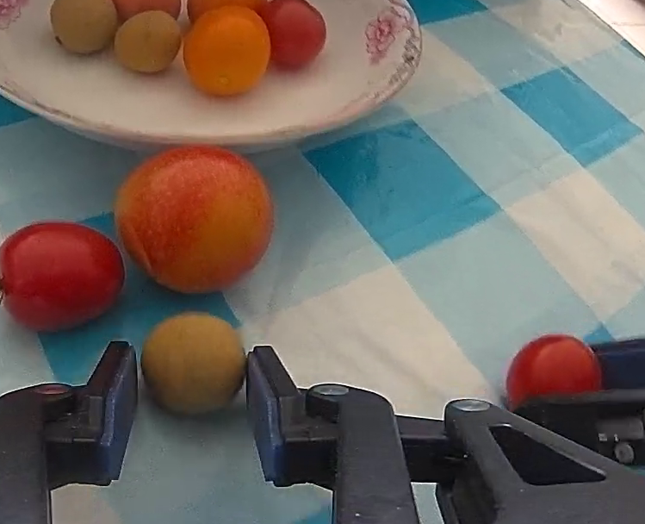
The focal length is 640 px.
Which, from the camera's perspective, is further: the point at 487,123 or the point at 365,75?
the point at 487,123

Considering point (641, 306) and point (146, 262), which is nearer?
point (146, 262)

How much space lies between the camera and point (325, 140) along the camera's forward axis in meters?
0.25

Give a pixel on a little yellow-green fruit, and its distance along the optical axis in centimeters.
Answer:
(193,361), 15.0 centimeters

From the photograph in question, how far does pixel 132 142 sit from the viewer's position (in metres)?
0.18

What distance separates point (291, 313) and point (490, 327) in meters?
0.07

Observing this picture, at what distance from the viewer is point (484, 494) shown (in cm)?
7.9

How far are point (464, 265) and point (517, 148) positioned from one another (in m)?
0.08

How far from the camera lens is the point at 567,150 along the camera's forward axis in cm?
27.4

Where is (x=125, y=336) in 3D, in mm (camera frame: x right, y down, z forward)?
(-55, 22, 176)

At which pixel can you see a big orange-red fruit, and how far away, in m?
(195, 217), 0.163 m

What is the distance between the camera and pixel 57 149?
215 mm

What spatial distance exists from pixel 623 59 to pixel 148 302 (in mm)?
299

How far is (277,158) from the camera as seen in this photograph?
236 millimetres

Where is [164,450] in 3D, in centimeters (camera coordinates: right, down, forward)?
(-4.0, 4.9, 15.9)

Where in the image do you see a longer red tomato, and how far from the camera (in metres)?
(59, 271), 0.158 metres

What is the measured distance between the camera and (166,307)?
0.19m

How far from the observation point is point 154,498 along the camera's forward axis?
15.0 cm

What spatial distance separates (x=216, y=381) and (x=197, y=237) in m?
0.04
